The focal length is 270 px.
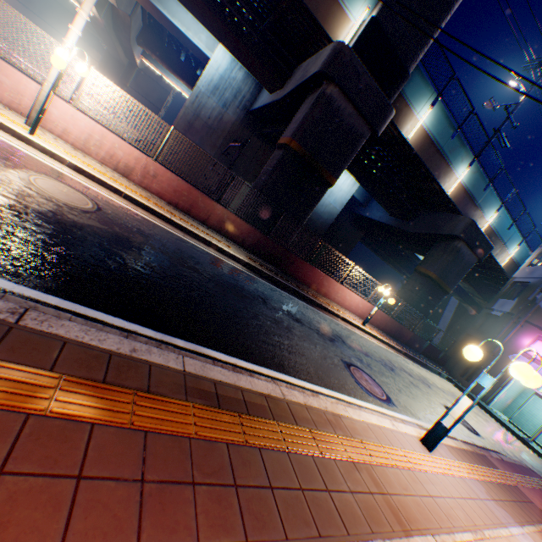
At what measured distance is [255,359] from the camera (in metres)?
4.26

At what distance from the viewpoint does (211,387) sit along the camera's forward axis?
2727 millimetres

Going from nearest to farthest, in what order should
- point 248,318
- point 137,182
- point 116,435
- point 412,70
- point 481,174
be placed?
point 116,435 < point 248,318 < point 137,182 < point 412,70 < point 481,174

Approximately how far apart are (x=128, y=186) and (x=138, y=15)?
22.8m

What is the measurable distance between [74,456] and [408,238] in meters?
24.8

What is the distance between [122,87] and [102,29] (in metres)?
12.1

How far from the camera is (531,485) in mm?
6914

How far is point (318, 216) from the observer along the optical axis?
81.4 feet

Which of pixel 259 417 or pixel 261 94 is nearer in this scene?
pixel 259 417

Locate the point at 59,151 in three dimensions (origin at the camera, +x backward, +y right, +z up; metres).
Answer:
(-7.03, -5.48, 3.11)

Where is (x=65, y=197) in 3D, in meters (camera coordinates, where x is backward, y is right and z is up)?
(-5.20, -3.94, 1.41)

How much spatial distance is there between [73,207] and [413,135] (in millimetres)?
16187

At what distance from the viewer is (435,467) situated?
4.33 meters

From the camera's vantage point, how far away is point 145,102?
142 ft

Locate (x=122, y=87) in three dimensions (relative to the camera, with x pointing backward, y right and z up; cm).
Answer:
(-3306, -1813, 2237)

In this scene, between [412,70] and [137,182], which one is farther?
[412,70]

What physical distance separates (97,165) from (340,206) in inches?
815

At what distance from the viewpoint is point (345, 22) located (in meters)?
11.5

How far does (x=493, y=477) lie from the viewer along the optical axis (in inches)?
224

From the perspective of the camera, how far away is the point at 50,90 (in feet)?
23.4

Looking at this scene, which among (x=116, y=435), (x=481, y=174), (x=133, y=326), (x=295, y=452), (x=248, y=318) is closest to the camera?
(x=116, y=435)

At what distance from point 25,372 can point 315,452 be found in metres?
2.63
